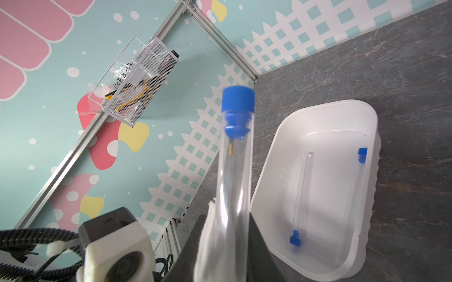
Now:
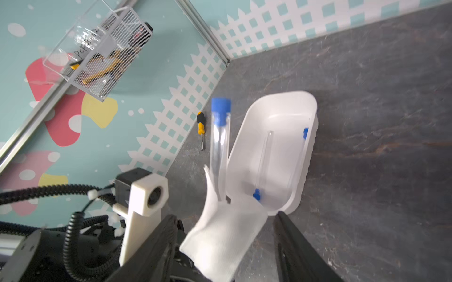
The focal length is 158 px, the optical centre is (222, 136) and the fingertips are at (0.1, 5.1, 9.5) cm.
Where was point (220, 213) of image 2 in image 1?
out of view
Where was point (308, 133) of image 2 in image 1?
[369, 156]
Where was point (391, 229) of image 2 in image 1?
out of view
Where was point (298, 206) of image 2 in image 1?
[362, 266]
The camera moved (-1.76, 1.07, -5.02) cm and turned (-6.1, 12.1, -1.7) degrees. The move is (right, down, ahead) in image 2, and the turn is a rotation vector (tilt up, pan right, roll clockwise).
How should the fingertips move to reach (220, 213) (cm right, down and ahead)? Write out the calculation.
In image 1: out of view, so can't triangulate
Estimated depth ≈ 12.7 cm
Right of the camera ≈ -0.1 cm
Down from the camera ≈ 5.8 cm
From the fingertips = (right, down, depth) - fingertips = (-0.1, 5.8, 12.7) - (0.1, 5.1, 9.5) = (-0.2, 0.7, 3.2) cm
Between the fingers? no
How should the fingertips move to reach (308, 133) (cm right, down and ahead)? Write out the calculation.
In image 1: (369, 156)
Lens distortion: small
Corrected for the turn = (369, 156) rotated by (6.1, -12.1, 1.7) degrees = (315, 141)
Disparity in y = 141 - 133 = 8 px, too small to triangulate
Estimated depth ≈ 28.4 cm
Right of the camera = (x - centre x) × depth / focal length = (308 - 222) × 28.4 / 158 = 15.5 cm
Down from the camera = (y - centre y) × depth / focal length = (133 - 136) × 28.4 / 158 = -0.5 cm
From the fingertips = (right, down, depth) - fingertips = (15.5, -0.5, 28.4) - (0.1, 5.1, 9.5) = (15.4, -5.6, 18.9) cm
Between the fingers? no
